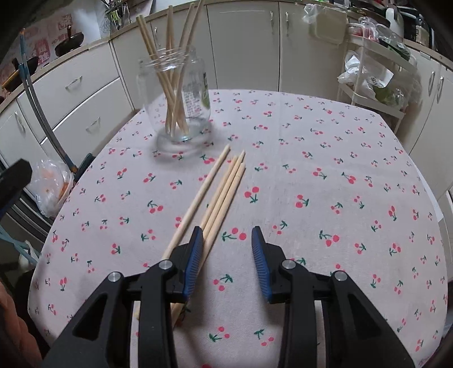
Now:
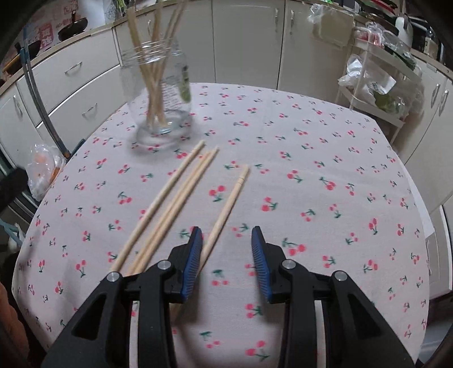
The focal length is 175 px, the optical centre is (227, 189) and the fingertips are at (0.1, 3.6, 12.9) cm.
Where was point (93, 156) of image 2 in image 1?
[111, 167]
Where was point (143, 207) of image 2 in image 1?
[178, 215]
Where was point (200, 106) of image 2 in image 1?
[217, 112]
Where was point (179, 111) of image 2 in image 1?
[198, 118]
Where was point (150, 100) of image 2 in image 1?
[169, 108]
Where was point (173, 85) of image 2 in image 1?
[194, 91]
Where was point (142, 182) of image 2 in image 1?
[171, 189]
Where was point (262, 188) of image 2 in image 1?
[292, 187]
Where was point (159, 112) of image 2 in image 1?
[180, 119]
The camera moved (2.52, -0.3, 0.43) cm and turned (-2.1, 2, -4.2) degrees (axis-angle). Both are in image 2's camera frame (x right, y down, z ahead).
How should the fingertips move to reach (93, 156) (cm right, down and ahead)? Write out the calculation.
In image 1: (111, 167)
Lens distortion: too large to triangulate
Depth ≈ 18.6 cm
Right of the camera ≈ -18.7 cm
Down from the camera ≈ -4.6 cm
From the fingertips = (right, down, depth) − fingertips = (-18.7, -4.6, 18.6) − (0.1, 3.6, 12.9) = (-18.8, -8.2, 5.7) cm
Would the fingertips close on that exact spot? no
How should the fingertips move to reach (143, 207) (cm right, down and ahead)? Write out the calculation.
In image 1: (178, 215)
Lens distortion: too large to triangulate
Depth ≈ 14.3 cm
Right of the camera ≈ -7.5 cm
Down from the camera ≈ 1.7 cm
From the fingertips = (right, down, depth) − fingertips = (-7.5, 1.7, 14.3) − (0.1, 3.6, 12.9) = (-7.6, -1.9, 1.4) cm
Would the fingertips close on that exact spot? no
